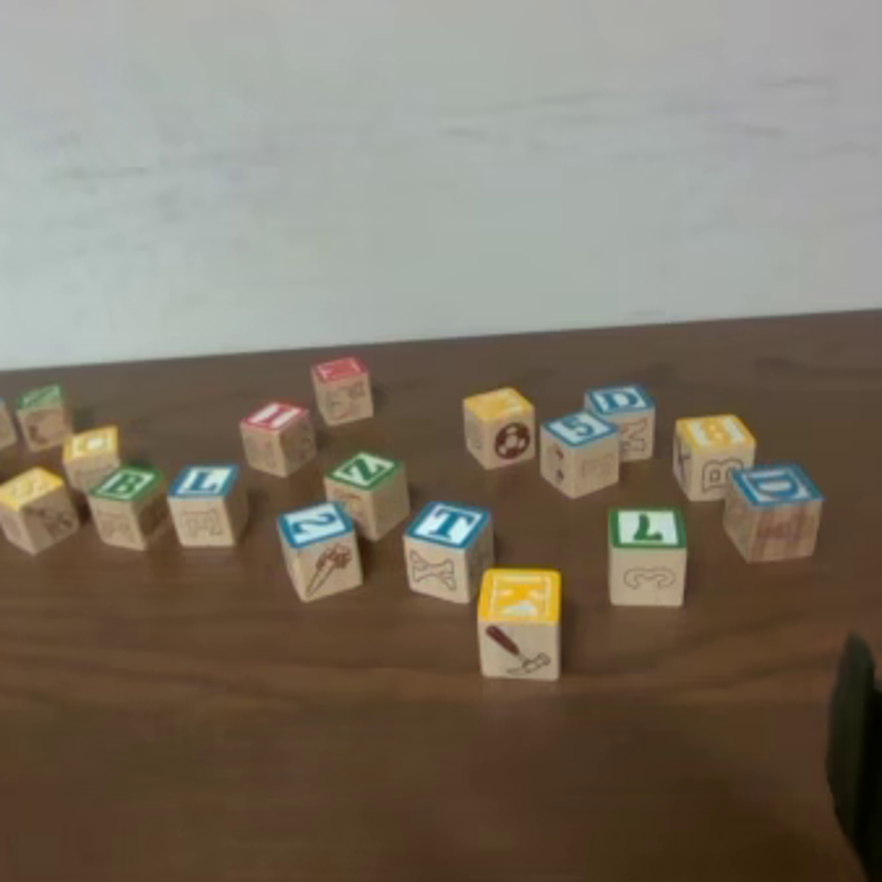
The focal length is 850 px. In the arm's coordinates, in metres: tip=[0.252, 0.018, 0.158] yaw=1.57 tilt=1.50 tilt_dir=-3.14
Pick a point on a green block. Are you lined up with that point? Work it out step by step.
Green block: at (640, 525)
Spot straight below the gripper: below the image
Gap right in the image ~ 0.091 m
Gap up in the image ~ 0.228 m
Image right, in the arm's axes = (cos(yaw), sin(yaw)) = (cos(1.57), sin(1.57)) = (0.001, 1.000)
Image up, in the arm's axes = (-sin(yaw), cos(yaw)) = (-1.000, 0.001)
Move = gap right * image right + gap up * image up = 0.091 * (0.001, 1.000) + 0.228 * (-1.000, 0.001) = (-0.228, 0.091) m
Target = tip + move = (0.252, 0.018) + (-0.228, 0.091) = (0.024, 0.109) m
Length of the move = sqrt((-0.228)**2 + 0.091**2) = 0.245 m
Lined up (within 0.02 m)? 0.245 >= 0.02, so no
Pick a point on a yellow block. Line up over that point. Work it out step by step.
Yellow block: at (517, 591)
Spot straight below the gripper: below the image
Gap right in the image ~ 0.036 m
Gap up in the image ~ 0.194 m
Image right, in the arm's axes = (cos(yaw), sin(yaw)) = (cos(1.57), sin(1.57)) = (0.001, 1.000)
Image up, in the arm's axes = (-sin(yaw), cos(yaw)) = (-1.000, 0.001)
Move = gap right * image right + gap up * image up = 0.036 * (0.001, 1.000) + 0.194 * (-1.000, 0.001) = (-0.194, 0.036) m
Target = tip + move = (0.252, 0.018) + (-0.194, 0.036) = (0.058, 0.054) m
Length of the move = sqrt((-0.194)**2 + 0.036**2) = 0.197 m
Lined up before moving (within 0.02 m)? 0.197 >= 0.02, so no
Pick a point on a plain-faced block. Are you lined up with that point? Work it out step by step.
Plain-faced block: at (773, 504)
Spot straight below the gripper: below the image
Gap right in the image ~ 0.148 m
Gap up in the image ~ 0.235 m
Image right, in the arm's axes = (cos(yaw), sin(yaw)) = (cos(1.57), sin(1.57)) = (0.001, 1.000)
Image up, in the arm's axes = (-sin(yaw), cos(yaw)) = (-1.000, 0.001)
Move = gap right * image right + gap up * image up = 0.148 * (0.001, 1.000) + 0.235 * (-1.000, 0.001) = (-0.235, 0.148) m
Target = tip + move = (0.252, 0.018) + (-0.235, 0.148) = (0.017, 0.166) m
Length of the move = sqrt((-0.235)**2 + 0.148**2) = 0.278 m
Lined up (within 0.02 m)? 0.278 >= 0.02, so no
